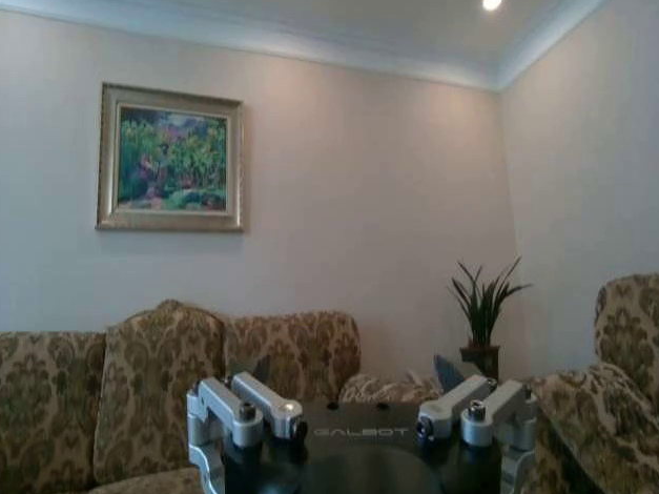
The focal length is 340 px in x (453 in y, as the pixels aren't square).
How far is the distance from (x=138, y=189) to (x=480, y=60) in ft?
8.939

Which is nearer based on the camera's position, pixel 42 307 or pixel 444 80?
pixel 42 307

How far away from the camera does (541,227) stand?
2633 mm

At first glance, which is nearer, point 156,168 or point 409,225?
point 156,168

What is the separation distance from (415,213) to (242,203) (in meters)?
1.264

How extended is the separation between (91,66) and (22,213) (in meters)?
0.736

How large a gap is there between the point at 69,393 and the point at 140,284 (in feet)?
1.827

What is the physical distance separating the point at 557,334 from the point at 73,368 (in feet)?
9.899

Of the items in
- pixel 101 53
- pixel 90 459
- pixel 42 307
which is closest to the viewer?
pixel 90 459

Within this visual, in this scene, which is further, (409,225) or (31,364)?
(409,225)

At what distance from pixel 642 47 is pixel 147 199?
301.1 cm

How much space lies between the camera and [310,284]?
88.54 inches

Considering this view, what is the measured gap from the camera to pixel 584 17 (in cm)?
235.3

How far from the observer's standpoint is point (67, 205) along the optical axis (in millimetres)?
1893

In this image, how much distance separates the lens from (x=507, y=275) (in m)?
2.701

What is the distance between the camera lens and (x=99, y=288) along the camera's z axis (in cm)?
188.1

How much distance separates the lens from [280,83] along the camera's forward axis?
93.71 inches

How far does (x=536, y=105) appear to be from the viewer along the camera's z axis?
268.8 centimetres

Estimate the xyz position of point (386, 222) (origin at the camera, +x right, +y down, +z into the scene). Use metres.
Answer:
(0.412, -0.134, 2.486)

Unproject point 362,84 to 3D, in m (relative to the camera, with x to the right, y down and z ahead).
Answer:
(0.245, -0.917, 2.582)

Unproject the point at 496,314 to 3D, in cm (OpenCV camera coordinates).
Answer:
(112.7, 34.3, 228.5)

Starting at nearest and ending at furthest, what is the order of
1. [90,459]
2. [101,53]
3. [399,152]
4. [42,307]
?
[90,459], [42,307], [101,53], [399,152]

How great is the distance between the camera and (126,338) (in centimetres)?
164.2
